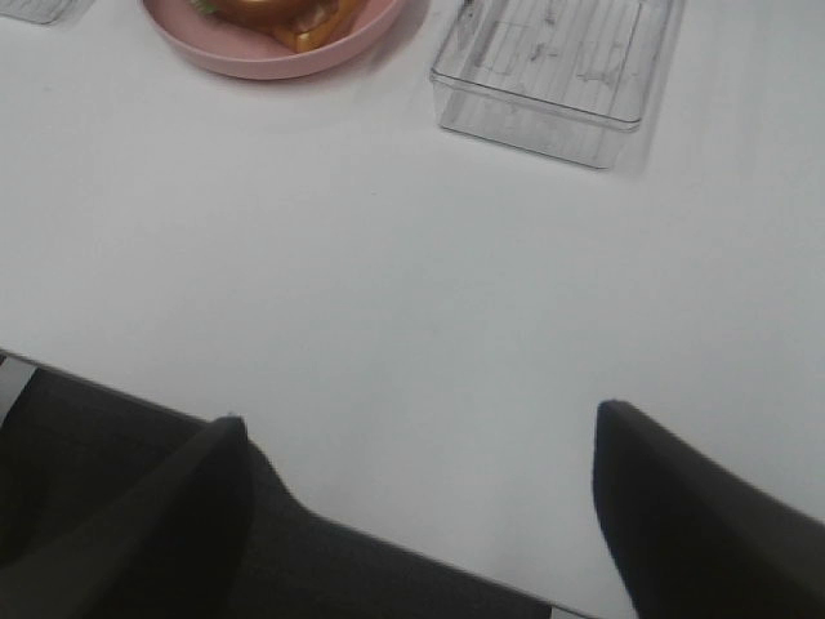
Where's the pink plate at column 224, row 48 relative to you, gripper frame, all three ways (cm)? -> 12.5 centimeters left, 6.5 centimeters up, 39.1 centimeters forward
